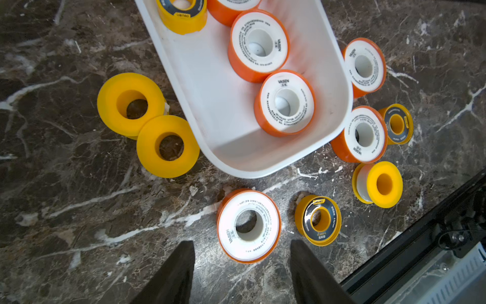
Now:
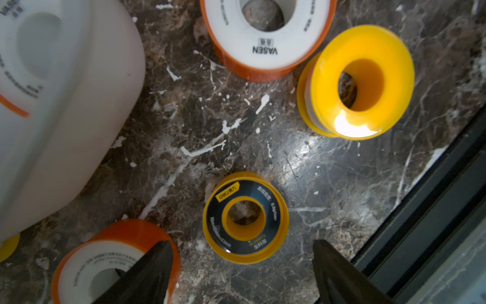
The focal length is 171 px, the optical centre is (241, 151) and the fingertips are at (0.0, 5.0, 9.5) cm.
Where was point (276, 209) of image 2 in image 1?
[334, 222]
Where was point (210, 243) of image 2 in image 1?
[299, 224]
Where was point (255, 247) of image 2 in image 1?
[319, 237]
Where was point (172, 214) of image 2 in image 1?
[277, 200]
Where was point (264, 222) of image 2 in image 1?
[328, 226]
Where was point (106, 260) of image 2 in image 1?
[255, 205]
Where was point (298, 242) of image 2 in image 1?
[329, 250]
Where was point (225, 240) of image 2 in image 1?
[307, 226]
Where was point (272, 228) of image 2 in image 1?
[330, 231]
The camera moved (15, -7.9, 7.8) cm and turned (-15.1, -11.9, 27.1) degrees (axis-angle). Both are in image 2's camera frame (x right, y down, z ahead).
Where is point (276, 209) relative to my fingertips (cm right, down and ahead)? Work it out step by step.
Match in image 1: (334, 222)
Lens distortion: small
With the camera's turn undone = (334, 222) rotated by (15.1, 11.9, -27.1) degrees = (396, 118)
Shift in x = 396 − 276 = 120 px
Pixels from centre = 396 − 241 = 155 px
Depth = (focal length × move right − pixels from centre × move ahead) ÷ shift = (171 × 15 − 155 × 7.8) ÷ 120 = (2565 − 1209) ÷ 120 = 1356 ÷ 120 = 11.3 cm
Right of the camera ≈ 2.3 cm
Down from the camera ≈ 3.6 cm
From the fingertips = (right, down, depth) − fingertips = (2.3, 3.6, 11.3) − (0.0, 5.0, 9.5) = (2.3, -1.4, 1.8) cm
Would the fingertips close on that exact spot? no
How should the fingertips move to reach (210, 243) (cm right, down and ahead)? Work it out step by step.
Match in image 1: (299, 224)
Lens distortion: small
With the camera's turn undone = (299, 224) rotated by (15.1, 11.9, -27.1) degrees = (356, 138)
Shift in x = 356 − 210 = 146 px
Pixels from centre = 356 − 241 = 115 px
Depth = (focal length × move right − pixels from centre × move ahead) ÷ shift = (171 × 15 − 115 × 7.8) ÷ 146 = (2565 − 897) ÷ 146 = 1668 ÷ 146 = 11.4 cm
Right of the camera ≈ -2.0 cm
Down from the camera ≈ 5.7 cm
From the fingertips = (right, down, depth) − fingertips = (-2.0, 5.7, 11.4) − (0.0, 5.0, 9.5) = (-2.0, 0.7, 1.9) cm
Would the fingertips close on that exact spot? maybe
